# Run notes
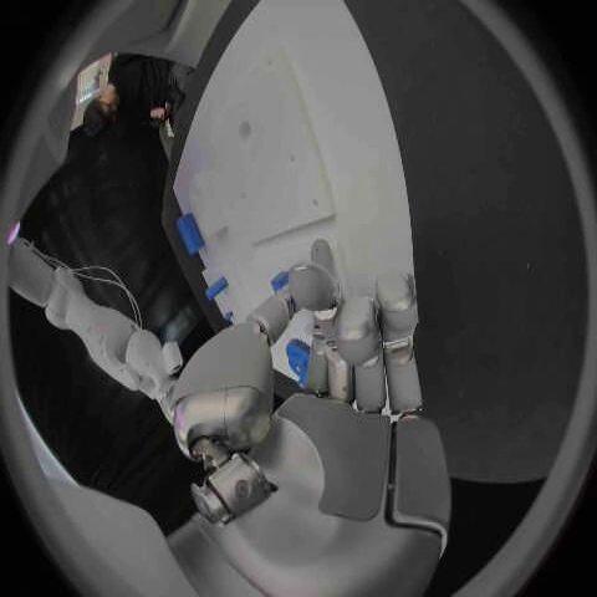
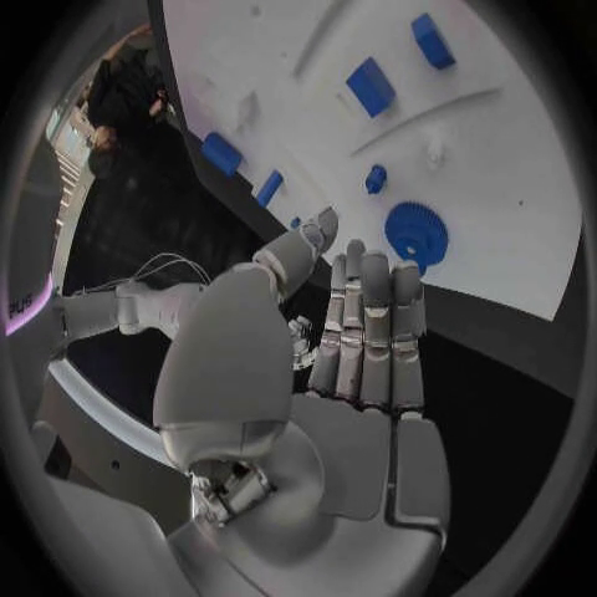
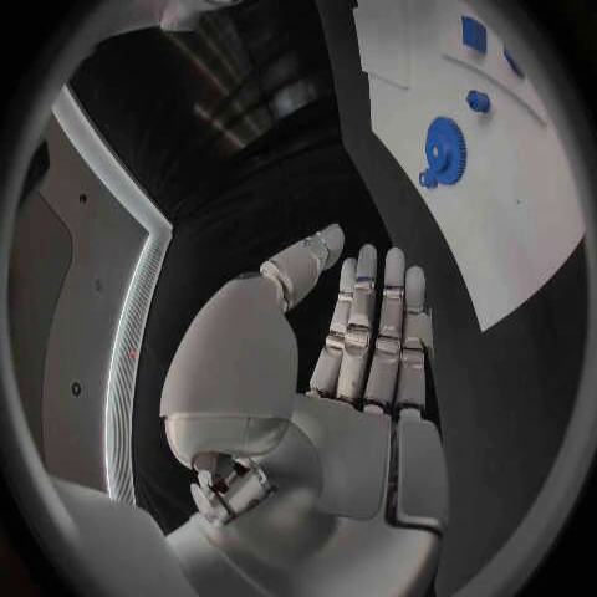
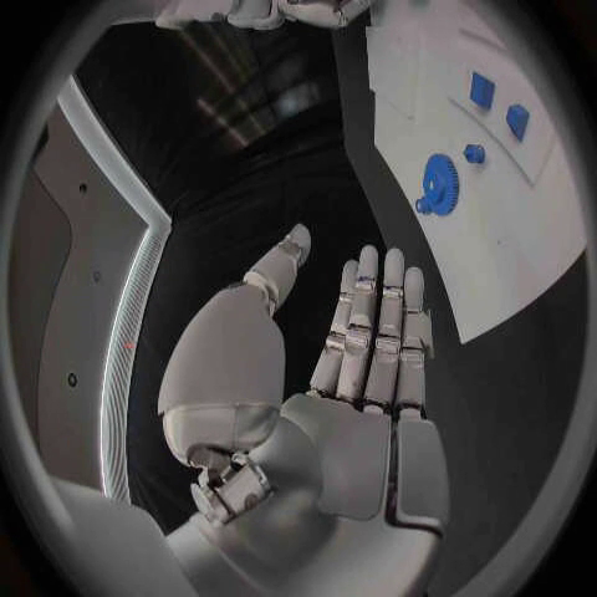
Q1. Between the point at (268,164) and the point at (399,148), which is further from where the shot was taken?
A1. The point at (268,164).

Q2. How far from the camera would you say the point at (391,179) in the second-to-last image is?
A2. 29.8 centimetres.

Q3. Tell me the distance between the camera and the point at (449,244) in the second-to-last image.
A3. 16.1 centimetres.

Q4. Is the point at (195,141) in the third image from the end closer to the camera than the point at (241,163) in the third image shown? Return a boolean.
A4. True

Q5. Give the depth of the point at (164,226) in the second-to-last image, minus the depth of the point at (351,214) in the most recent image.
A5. 54.9 centimetres.

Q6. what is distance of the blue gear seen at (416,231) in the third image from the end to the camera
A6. 11.5 centimetres.

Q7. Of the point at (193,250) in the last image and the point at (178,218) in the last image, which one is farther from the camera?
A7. The point at (178,218) in the last image.

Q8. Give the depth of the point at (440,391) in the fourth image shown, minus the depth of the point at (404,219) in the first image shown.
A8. 12.7 centimetres.

